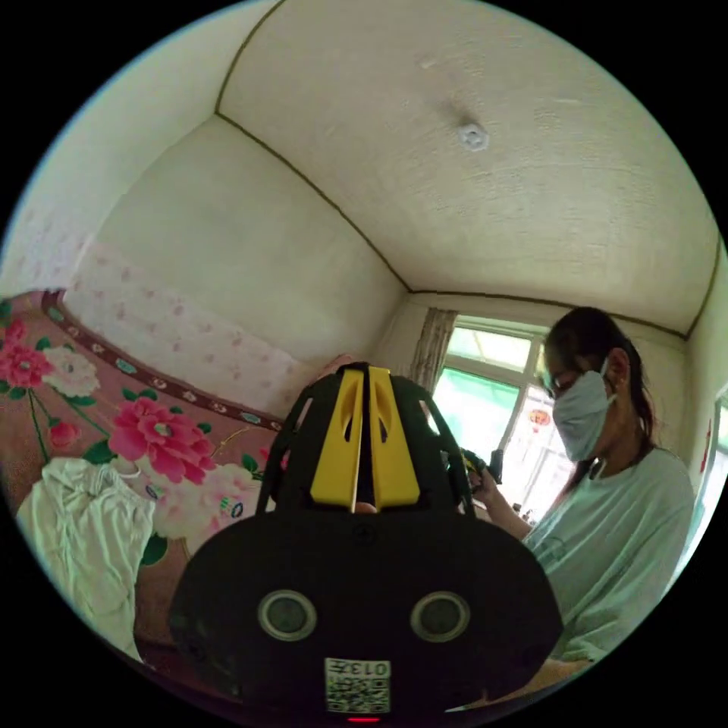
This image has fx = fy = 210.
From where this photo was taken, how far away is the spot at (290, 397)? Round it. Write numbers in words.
two hundred thirty-two centimetres

